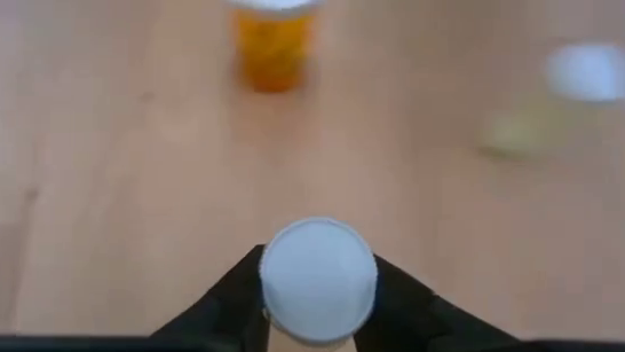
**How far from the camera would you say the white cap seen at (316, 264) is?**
0.086m

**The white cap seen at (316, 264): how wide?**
0.026m

